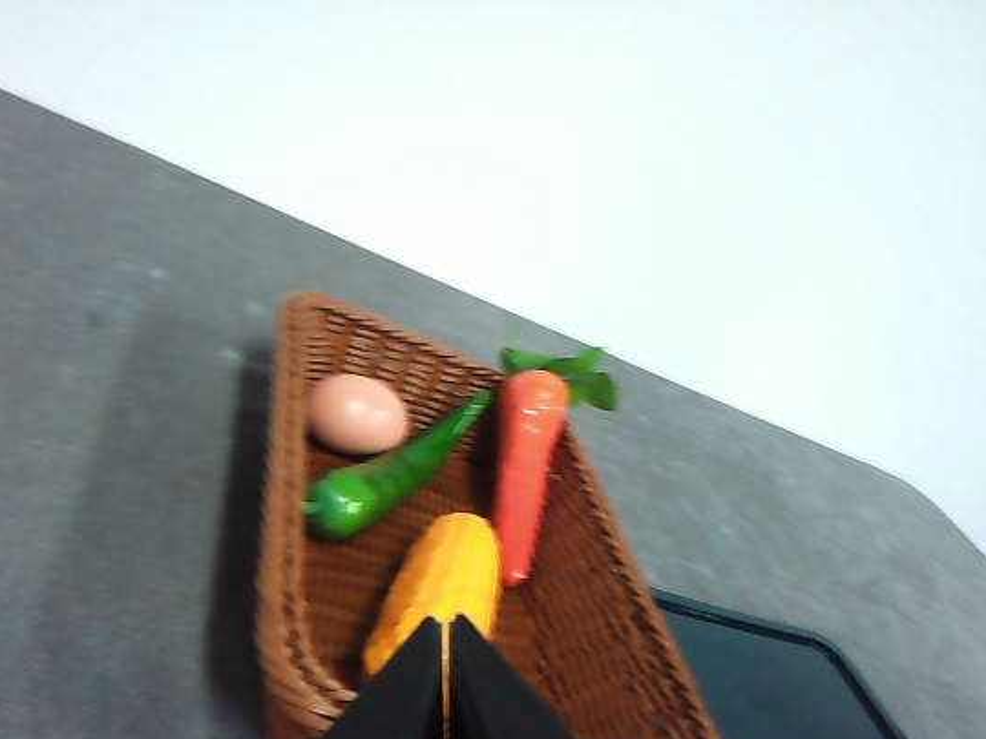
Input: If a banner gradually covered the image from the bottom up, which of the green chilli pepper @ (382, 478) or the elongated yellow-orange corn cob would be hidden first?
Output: the elongated yellow-orange corn cob
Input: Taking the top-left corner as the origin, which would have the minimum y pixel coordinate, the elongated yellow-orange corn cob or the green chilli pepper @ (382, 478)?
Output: the green chilli pepper
